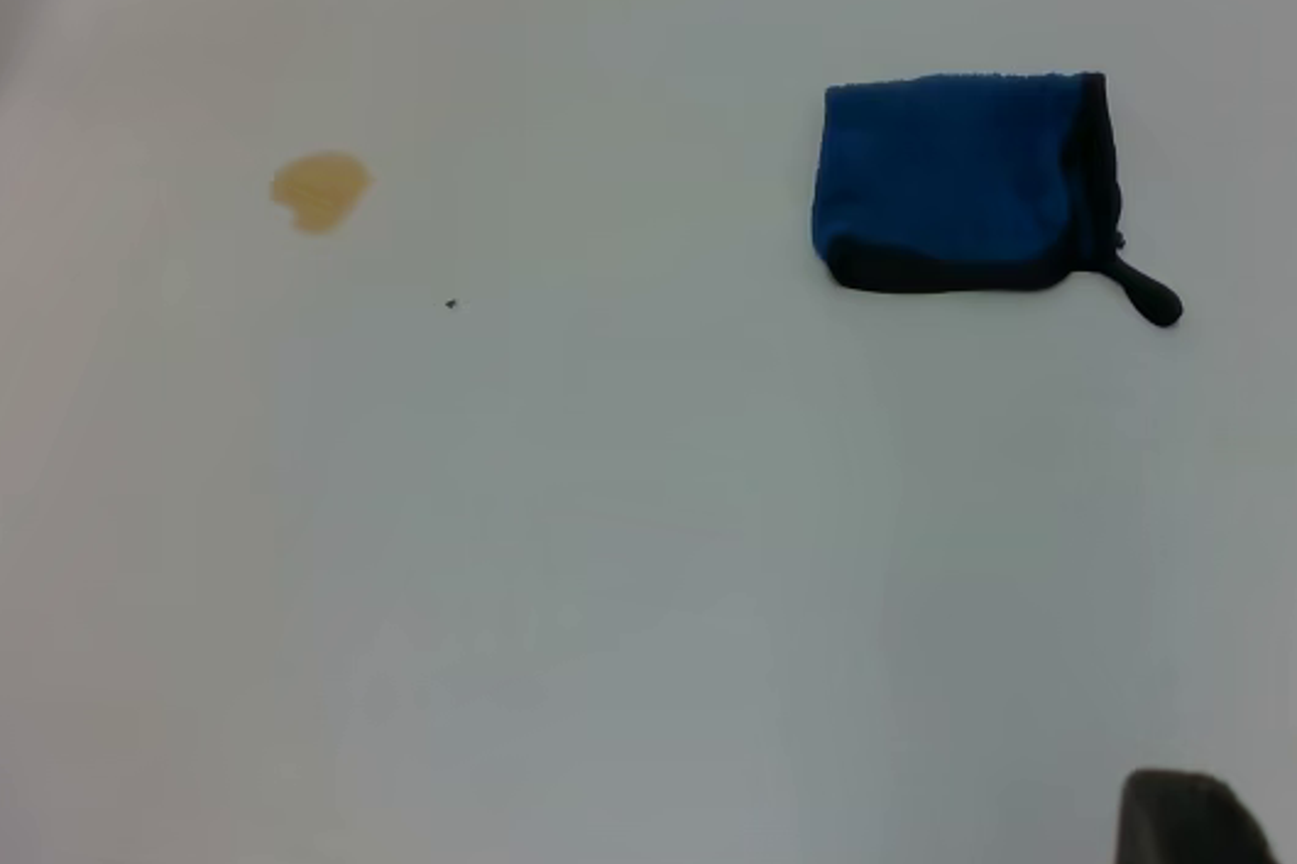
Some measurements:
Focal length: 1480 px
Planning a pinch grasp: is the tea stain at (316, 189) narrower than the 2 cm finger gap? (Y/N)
N
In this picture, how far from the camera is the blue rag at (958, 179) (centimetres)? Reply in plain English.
About 62.2 cm.
